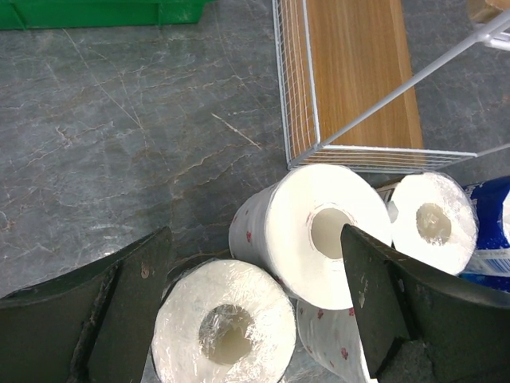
<question>From the camera's view, to sweep the plastic-wrapped roll at (429,207) away from the gripper, do you sweep to the left?
a: no b: yes</question>
<answer>a</answer>
<question>Starting at the plain roll at (285,230) in the picture, which direction, right or left, leads horizontally to the plastic-wrapped roll at (429,207)?
a: left b: right</question>
<answer>b</answer>
<question>True or false: from the camera, it is false that the blue-wrapped paper towel roll at (489,195) is left of the plain roll at (285,230)?
a: true b: false</question>
<answer>a</answer>
